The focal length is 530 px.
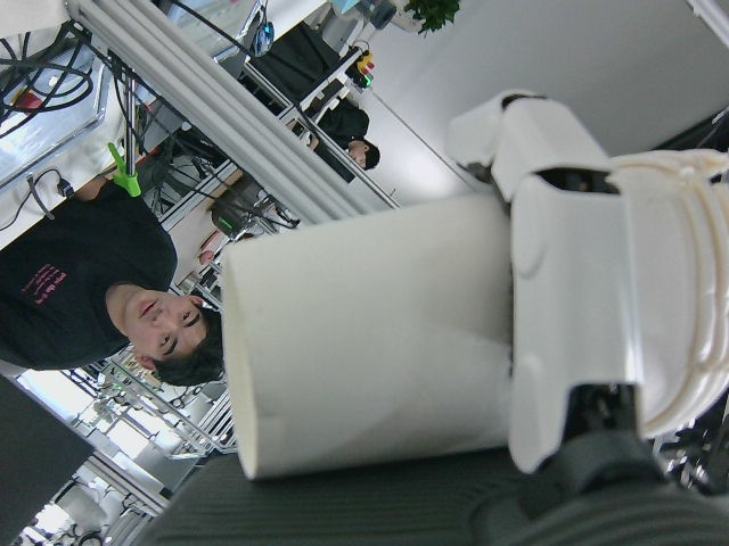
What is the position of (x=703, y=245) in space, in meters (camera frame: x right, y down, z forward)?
(0.068, -0.006, 0.106)

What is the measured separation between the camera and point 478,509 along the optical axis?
0.10 m

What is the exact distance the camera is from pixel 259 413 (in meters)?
0.13

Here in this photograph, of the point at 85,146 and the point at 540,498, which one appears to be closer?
the point at 540,498

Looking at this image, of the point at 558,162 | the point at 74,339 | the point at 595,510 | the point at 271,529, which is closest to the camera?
the point at 595,510

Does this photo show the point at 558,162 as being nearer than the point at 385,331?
No

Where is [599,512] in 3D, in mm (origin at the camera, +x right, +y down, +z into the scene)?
(36, 36, 80)

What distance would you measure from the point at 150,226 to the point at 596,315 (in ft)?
4.73

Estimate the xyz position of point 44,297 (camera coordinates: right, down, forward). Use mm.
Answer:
(-711, 46, 1166)

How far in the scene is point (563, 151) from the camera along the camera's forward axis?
14.1 centimetres

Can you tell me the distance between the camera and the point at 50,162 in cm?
96.0

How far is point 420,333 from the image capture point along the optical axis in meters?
0.11

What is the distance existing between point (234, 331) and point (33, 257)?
4.127 ft

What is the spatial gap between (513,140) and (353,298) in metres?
0.08

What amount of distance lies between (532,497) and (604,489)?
0.01 m

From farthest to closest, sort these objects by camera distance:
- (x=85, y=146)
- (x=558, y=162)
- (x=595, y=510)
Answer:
1. (x=85, y=146)
2. (x=558, y=162)
3. (x=595, y=510)

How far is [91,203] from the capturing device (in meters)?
1.33

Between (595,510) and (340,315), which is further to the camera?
(340,315)

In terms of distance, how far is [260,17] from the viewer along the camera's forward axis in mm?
1195

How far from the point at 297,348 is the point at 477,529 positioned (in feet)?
0.16

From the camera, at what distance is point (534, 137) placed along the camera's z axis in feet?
0.49

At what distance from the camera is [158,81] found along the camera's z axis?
54.6cm

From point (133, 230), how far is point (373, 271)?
138.0 centimetres
